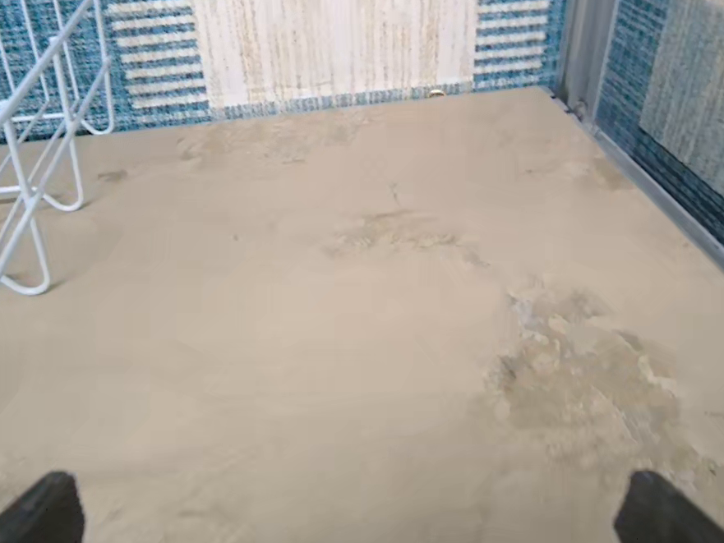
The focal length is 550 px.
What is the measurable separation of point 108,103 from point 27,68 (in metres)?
0.070

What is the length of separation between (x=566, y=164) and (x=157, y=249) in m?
0.297

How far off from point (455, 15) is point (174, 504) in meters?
0.437

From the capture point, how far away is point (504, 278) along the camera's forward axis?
0.331m

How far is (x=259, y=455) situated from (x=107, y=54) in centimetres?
37.9

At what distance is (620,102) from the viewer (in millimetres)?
483

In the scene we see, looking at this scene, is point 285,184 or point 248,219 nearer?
point 248,219

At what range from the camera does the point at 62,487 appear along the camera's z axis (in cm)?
9.5

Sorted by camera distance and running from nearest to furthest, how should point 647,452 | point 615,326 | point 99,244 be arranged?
point 647,452, point 615,326, point 99,244

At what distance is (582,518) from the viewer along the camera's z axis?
0.766 ft

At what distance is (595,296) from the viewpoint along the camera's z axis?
1.047 feet

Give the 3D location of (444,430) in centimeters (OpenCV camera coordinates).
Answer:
(3.7, 6.5, 26.2)

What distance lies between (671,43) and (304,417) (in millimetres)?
367

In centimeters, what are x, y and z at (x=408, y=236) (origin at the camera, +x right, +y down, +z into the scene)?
(3.0, -2.3, 36.2)

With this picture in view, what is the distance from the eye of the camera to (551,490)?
241 millimetres

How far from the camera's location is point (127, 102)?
1.640 feet

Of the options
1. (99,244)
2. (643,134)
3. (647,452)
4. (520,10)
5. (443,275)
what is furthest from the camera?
(520,10)

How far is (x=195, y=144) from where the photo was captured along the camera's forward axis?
45.2cm

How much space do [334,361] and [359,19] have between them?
32.5 centimetres

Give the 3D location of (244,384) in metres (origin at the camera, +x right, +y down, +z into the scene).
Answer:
(-0.058, 0.050, 0.281)

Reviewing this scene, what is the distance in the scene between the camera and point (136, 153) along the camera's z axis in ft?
1.460

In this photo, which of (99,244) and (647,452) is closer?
(647,452)
